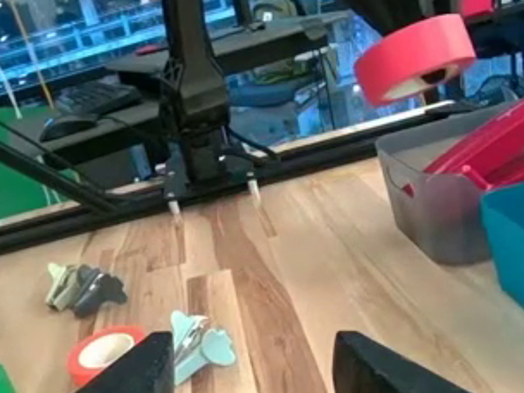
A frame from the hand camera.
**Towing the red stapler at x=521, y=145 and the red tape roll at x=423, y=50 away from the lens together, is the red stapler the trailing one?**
No.

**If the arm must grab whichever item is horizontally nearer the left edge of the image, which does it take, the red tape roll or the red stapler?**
The red tape roll.

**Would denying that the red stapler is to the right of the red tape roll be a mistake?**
Yes.

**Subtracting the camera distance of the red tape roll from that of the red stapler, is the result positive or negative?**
Positive.

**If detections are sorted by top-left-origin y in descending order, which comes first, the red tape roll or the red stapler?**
The red stapler.

